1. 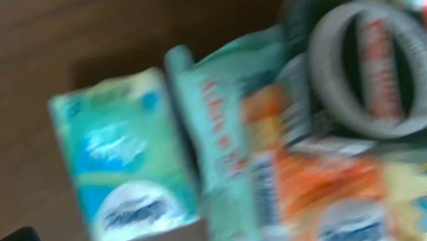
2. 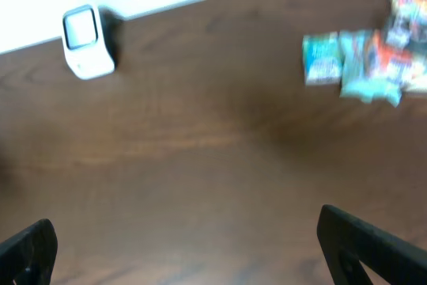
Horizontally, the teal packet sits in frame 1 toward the left.
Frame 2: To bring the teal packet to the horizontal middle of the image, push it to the left.
